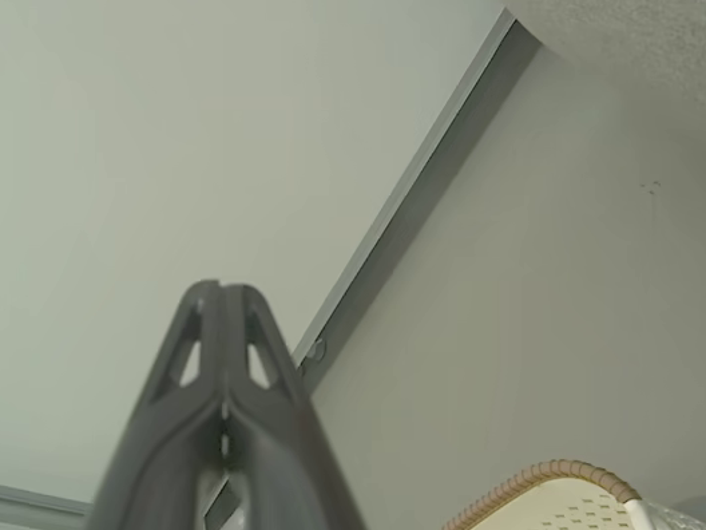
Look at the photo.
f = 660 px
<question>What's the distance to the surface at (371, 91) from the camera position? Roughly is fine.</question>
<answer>783 mm</answer>
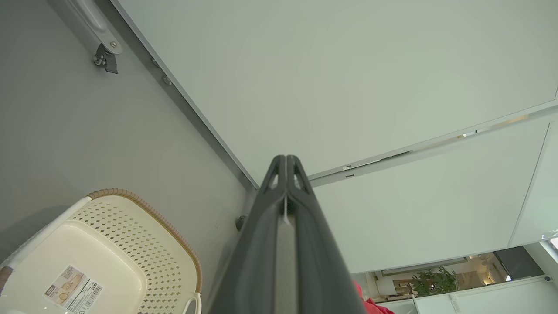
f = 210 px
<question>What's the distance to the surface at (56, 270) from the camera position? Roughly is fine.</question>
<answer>348 mm</answer>
